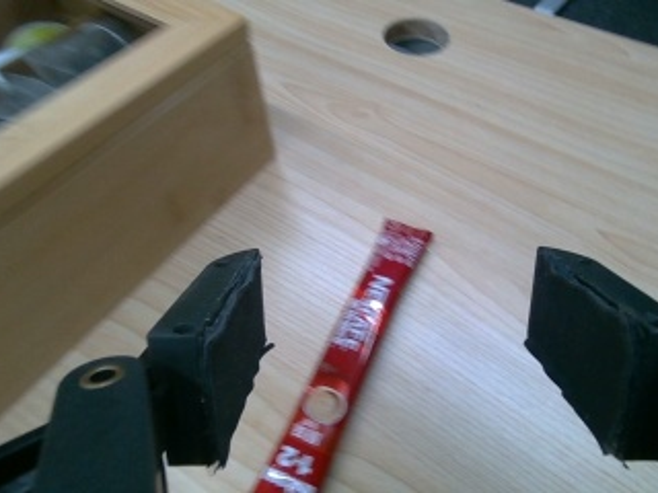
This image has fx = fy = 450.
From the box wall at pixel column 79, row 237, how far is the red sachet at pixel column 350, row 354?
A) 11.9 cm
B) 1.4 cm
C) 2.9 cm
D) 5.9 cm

A

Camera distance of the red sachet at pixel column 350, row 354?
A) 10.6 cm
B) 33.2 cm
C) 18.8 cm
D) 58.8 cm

C

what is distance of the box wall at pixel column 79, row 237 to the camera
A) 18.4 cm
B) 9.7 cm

A

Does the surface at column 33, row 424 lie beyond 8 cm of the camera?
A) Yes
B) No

A

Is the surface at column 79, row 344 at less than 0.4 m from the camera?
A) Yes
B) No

A

